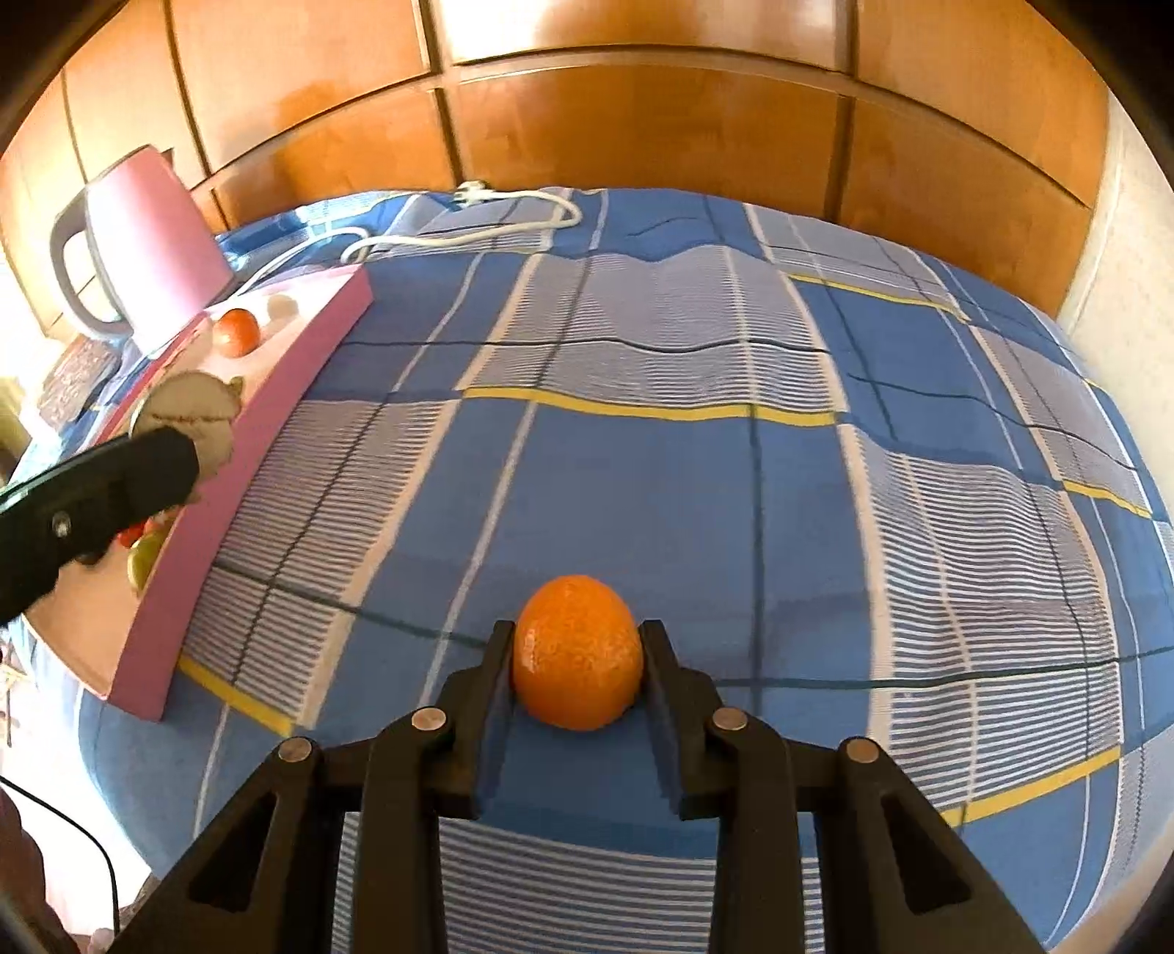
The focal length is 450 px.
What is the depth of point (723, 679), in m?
0.114
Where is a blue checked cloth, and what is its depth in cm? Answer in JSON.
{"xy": [878, 505], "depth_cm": 14.4}
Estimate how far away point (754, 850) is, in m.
0.046
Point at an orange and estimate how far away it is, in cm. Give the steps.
Position in the image: (577, 641)
Opposite edges: (514, 649), (643, 657)
Size in the image = √((643 − 514)² + (657 − 649)²) = 129 px
Actual size ≈ 3.0 cm
Depth = focal length × actual size / size in the image = 450 × 3.0 / 129 = 10.5 cm
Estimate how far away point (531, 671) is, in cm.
9.9
